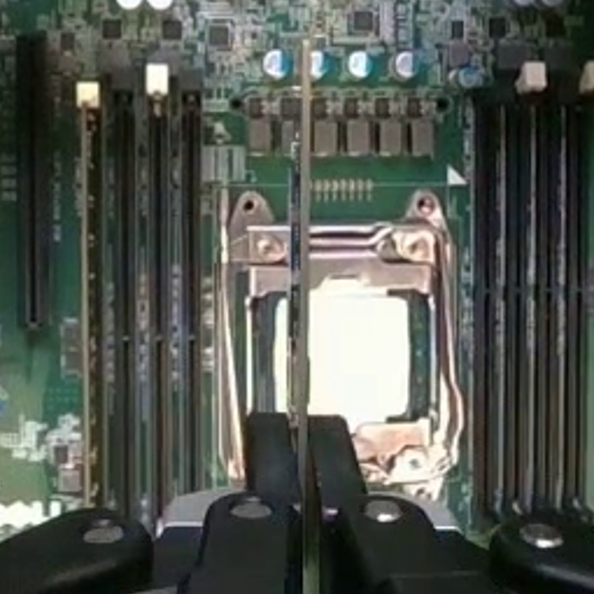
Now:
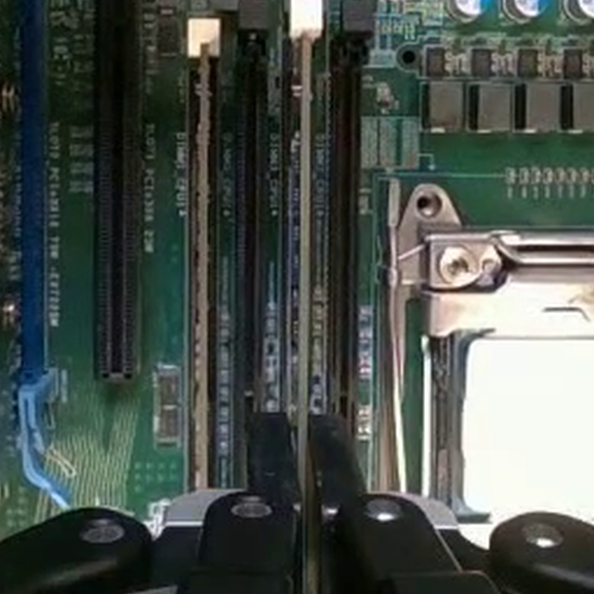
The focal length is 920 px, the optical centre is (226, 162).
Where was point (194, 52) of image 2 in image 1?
[79, 105]
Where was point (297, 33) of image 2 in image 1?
[151, 92]
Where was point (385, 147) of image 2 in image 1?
[221, 167]
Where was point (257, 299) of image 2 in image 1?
[132, 273]
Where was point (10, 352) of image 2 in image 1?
out of view
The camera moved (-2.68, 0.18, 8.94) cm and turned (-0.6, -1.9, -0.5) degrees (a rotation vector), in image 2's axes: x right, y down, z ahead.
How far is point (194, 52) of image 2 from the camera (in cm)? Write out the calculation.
In image 1: (79, 105)
Lens distortion: small
Corrected for the turn = (79, 105) rotated by (0.6, 1.9, 0.5) degrees = (111, 94)
Disparity in x = 111 - 194 = -83 px
Pixels from centre = 111 - 226 = -115 px
Depth = (focal length * move right - pixels from centre * move ahead) / disparity = (920 * (-2.68) - (-115) * 8.94) / (-83) = (-2465.6 - (-1028.1)) / (-83) = -1437.5 / (-83) = 17.3 cm
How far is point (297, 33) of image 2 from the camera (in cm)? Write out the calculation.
In image 1: (151, 92)
Lens distortion: small
Corrected for the turn = (151, 92) rotated by (0.6, 1.9, 0.5) degrees = (182, 82)
Disparity in x = 182 - 297 = -115 px
Pixels from centre = 182 - 226 = -44 px
Depth = (focal length * move right - pixels from centre * move ahead) / disparity = (920 * (-2.68) - (-44) * 8.94) / (-115) = (-2465.6 - (-393.36)) / (-115) = -2072.24 / (-115) = 18.0 cm
